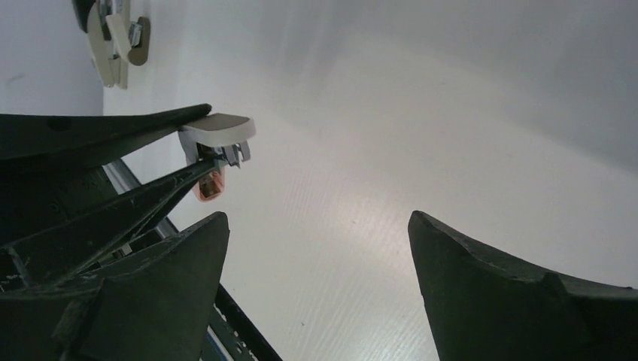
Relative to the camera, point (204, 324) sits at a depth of 11.7 cm.
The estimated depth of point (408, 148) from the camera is 22.6 cm.
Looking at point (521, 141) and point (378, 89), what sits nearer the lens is point (521, 141).
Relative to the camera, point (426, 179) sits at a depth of 22.1 cm.
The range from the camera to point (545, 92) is 17.1 cm.
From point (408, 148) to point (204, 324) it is 16.8 cm.
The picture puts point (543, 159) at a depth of 17.6 cm.
